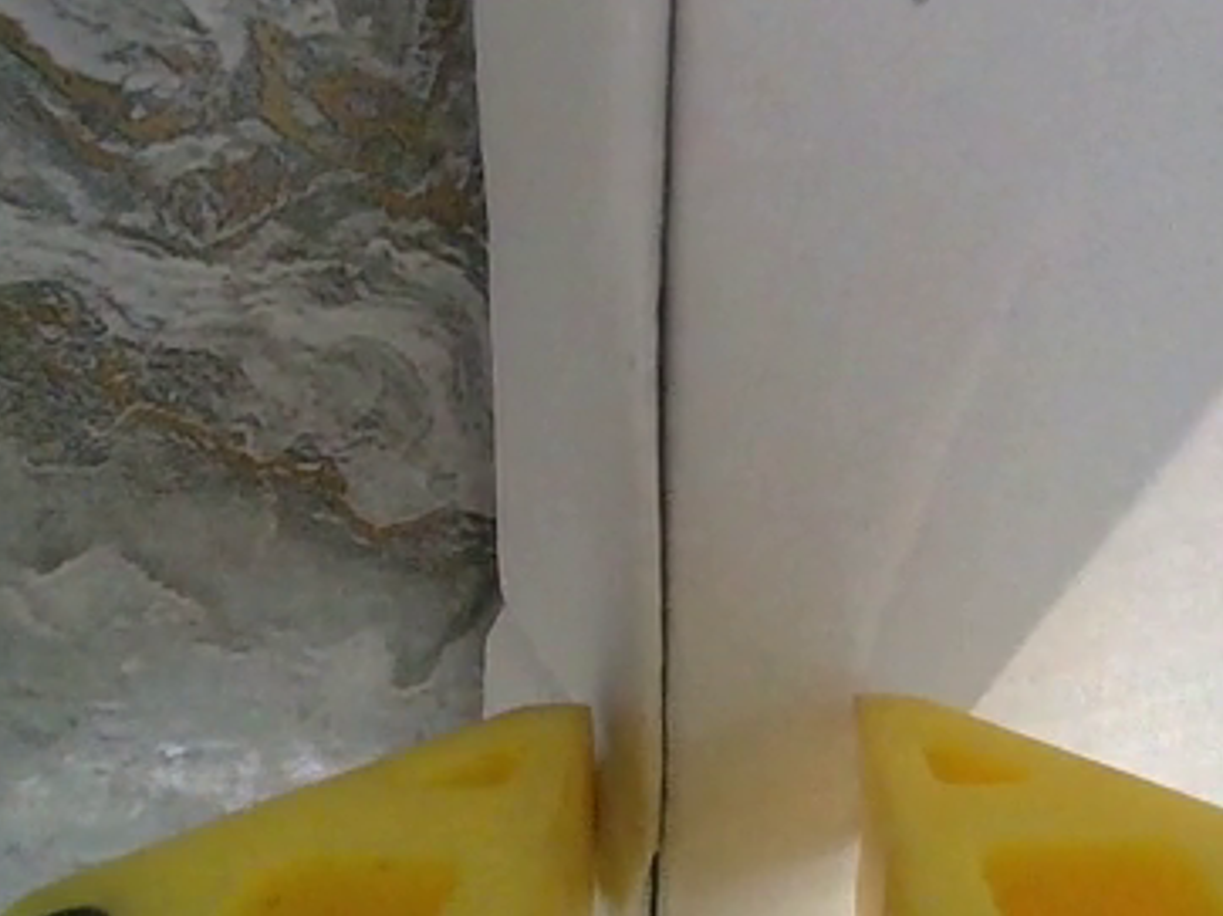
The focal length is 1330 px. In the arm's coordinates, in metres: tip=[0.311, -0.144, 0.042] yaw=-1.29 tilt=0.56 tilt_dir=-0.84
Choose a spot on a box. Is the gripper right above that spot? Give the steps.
Box: at (1184, 140)
Where the gripper would land: (711, 775)
Error right in the picture ≈ 0.033 m
Error up in the picture ≈ 0.043 m
Picture right, in the arm's axes = (cos(yaw), sin(yaw)) = (cos(-1.29), sin(-1.29)) = (0.277, -0.961)
Picture up, in the arm's axes = (-sin(yaw), cos(yaw)) = (0.961, 0.277)
Move = error right · picture right + error up · picture up = 0.033 · (0.277, -0.961) + 0.043 · (0.961, 0.277) = (0.050, -0.020) m
Goal = tip + move = (0.311, -0.144) + (0.050, -0.020) = (0.361, -0.164) m
Distance to move = √(0.050² + (-0.020)²) = 0.054 m
Lined up (within 0.02 m)? 0.054 ≥ 0.02, so no
